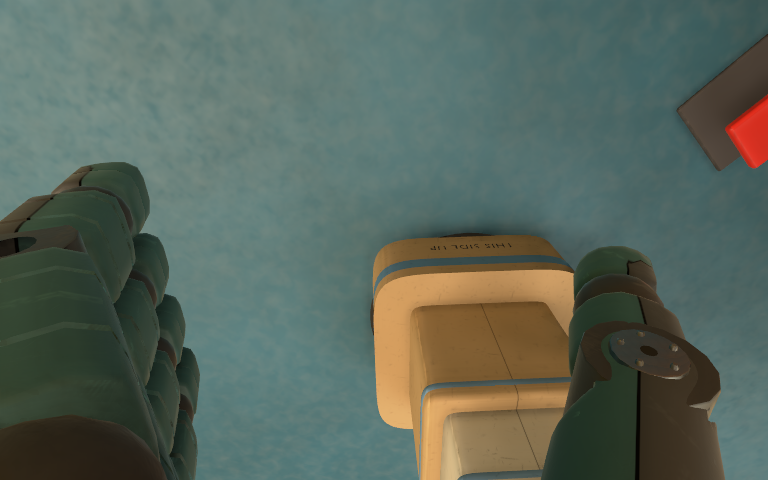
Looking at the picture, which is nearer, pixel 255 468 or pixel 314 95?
pixel 314 95

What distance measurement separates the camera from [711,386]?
99 mm

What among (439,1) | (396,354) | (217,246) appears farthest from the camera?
(217,246)

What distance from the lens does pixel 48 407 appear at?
49mm

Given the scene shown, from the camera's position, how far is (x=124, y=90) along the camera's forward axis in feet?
3.02

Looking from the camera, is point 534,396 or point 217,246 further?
point 217,246

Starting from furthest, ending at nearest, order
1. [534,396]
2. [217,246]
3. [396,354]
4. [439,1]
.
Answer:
[217,246]
[396,354]
[439,1]
[534,396]

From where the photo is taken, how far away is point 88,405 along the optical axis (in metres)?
0.05

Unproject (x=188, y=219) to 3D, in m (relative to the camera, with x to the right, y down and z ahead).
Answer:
(-0.500, -0.052, 1.066)

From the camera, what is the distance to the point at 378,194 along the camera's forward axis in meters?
1.05

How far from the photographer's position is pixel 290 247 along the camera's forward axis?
1.11 metres

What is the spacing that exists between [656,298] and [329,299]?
3.581 ft

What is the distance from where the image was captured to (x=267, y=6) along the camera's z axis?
2.814 ft

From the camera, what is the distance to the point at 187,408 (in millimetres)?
165

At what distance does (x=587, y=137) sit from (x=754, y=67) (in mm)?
373

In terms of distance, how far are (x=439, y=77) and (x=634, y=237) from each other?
0.69 metres

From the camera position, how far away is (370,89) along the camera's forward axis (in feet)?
3.08

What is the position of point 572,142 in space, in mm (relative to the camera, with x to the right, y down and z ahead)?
(456, -236, 1009)

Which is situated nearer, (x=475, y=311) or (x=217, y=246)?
(x=475, y=311)

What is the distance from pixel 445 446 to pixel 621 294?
0.71 m

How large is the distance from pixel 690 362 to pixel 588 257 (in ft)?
0.22

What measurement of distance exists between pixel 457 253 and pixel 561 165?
34.1 centimetres

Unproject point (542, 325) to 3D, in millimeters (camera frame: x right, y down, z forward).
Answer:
(341, 184, 897)
